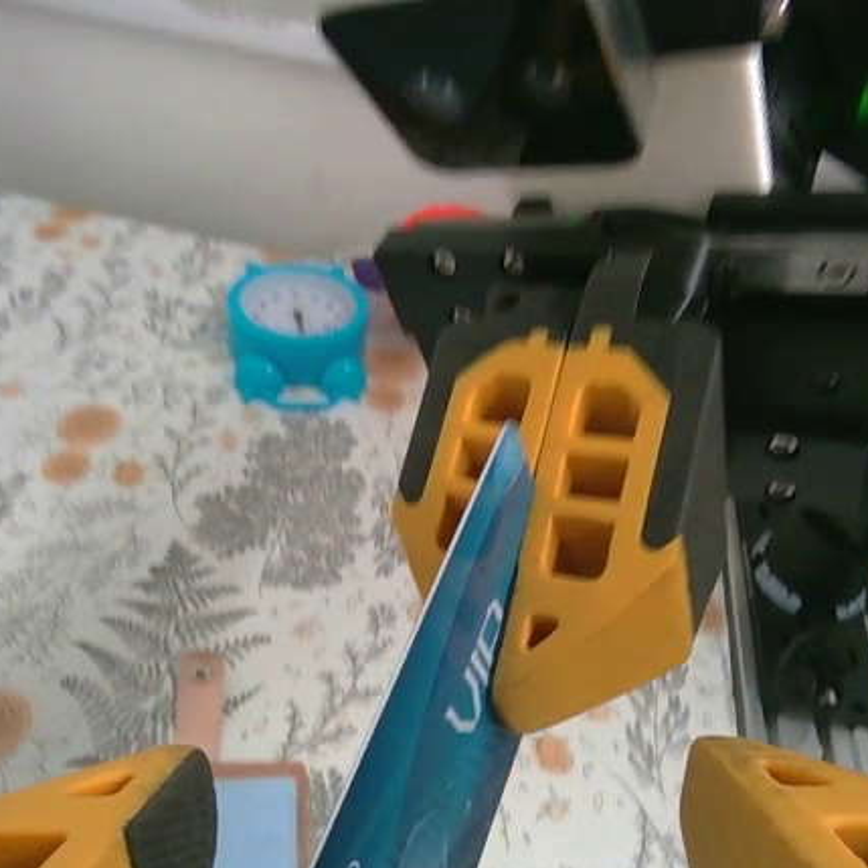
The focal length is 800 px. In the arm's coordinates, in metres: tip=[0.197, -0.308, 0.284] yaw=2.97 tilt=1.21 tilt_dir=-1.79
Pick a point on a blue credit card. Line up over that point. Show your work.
Blue credit card: pixel (436, 782)
Going straight down, the gripper lands at: (429, 837)
Gap right in the picture ~ 0.001 m
Gap up in the picture ~ 0.007 m
Picture right, in the arm's axes = (cos(yaw), sin(yaw)) = (cos(2.97), sin(2.97)) = (-0.985, 0.171)
Picture up, in the arm's axes = (-sin(yaw), cos(yaw)) = (-0.171, -0.985)
Move = gap right * picture right + gap up * picture up = 0.001 * (-0.985, 0.171) + 0.007 * (-0.171, -0.985) = (-0.002, -0.007) m
Goal = tip + move = (0.197, -0.308) + (-0.002, -0.007) = (0.195, -0.315) m
Length of the move = sqrt((-0.002)**2 + (-0.007)**2) = 0.007 m
Lined up before moving (within 0.02 m)? 0.007 < 0.02, so yes
